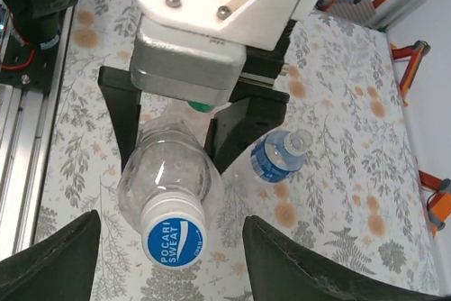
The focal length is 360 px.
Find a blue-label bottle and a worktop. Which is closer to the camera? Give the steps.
Blue-label bottle: at (275, 159), depth ~ 47.1 cm
Worktop: at (354, 97), depth ~ 73.8 cm
Compare the depths: 47.1 < 73.8
Closer: blue-label bottle
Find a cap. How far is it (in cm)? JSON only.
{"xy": [174, 237], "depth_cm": 15.5}
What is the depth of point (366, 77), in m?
0.773
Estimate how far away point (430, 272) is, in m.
0.647
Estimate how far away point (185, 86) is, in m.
0.142
